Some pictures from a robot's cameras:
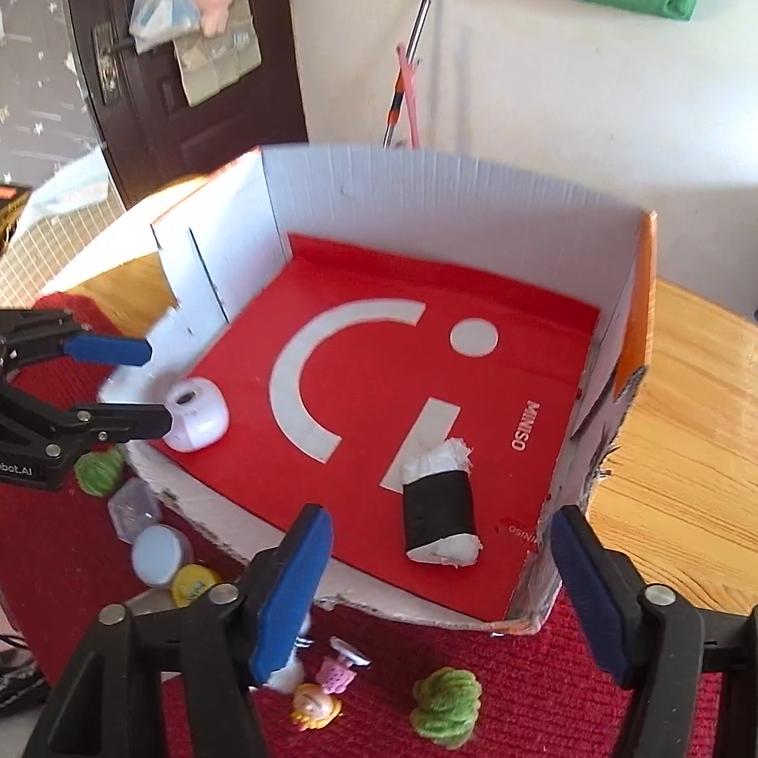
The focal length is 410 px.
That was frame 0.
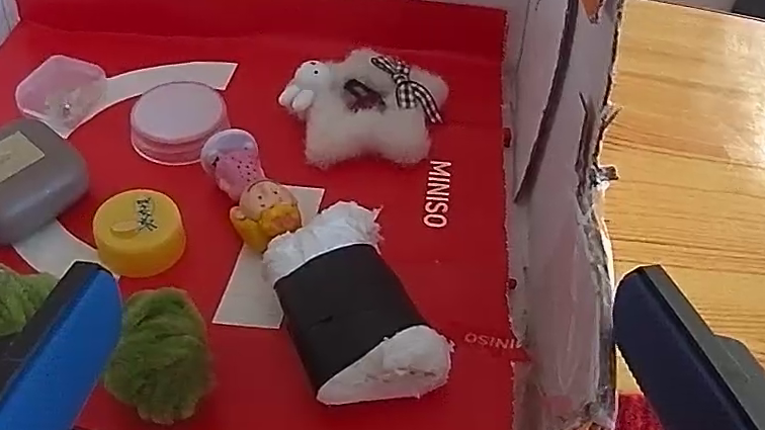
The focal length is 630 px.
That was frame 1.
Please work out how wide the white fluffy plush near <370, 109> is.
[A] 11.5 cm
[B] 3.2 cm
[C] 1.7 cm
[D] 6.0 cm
D
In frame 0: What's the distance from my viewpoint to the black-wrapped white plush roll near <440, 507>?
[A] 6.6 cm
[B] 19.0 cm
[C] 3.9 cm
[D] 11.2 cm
B
